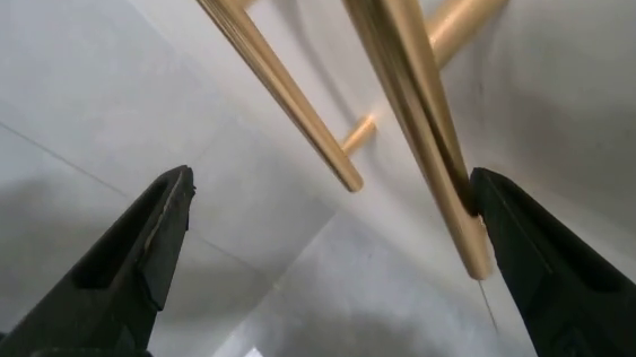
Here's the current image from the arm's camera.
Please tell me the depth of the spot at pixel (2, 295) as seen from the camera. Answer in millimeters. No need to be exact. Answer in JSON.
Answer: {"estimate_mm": 522}
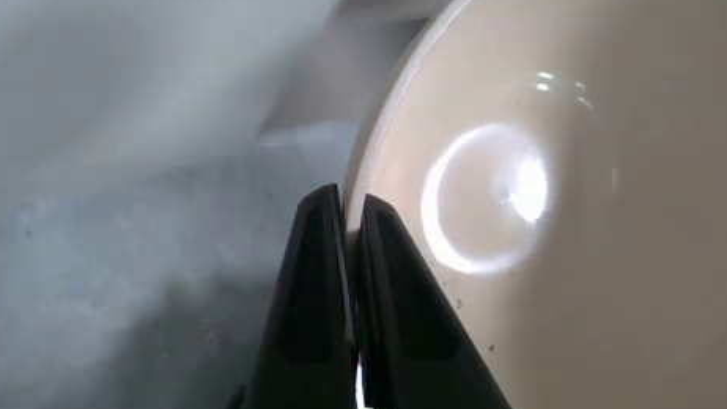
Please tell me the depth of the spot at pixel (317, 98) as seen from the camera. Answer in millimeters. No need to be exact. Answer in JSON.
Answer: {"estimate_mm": 674}
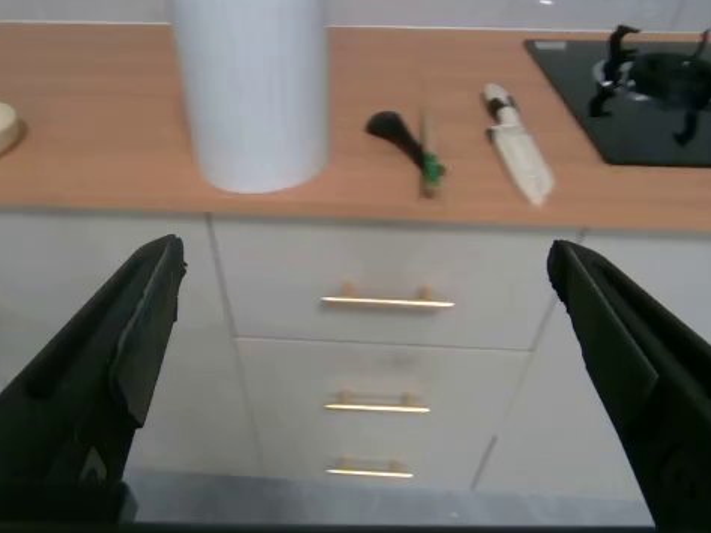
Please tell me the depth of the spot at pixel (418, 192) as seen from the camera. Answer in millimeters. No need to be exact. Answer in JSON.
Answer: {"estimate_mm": 505}
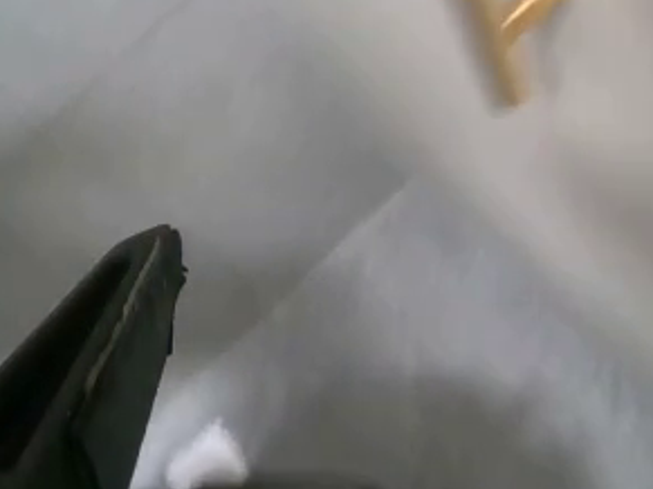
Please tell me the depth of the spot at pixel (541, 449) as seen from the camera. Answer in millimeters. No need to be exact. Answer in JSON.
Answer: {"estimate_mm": 681}
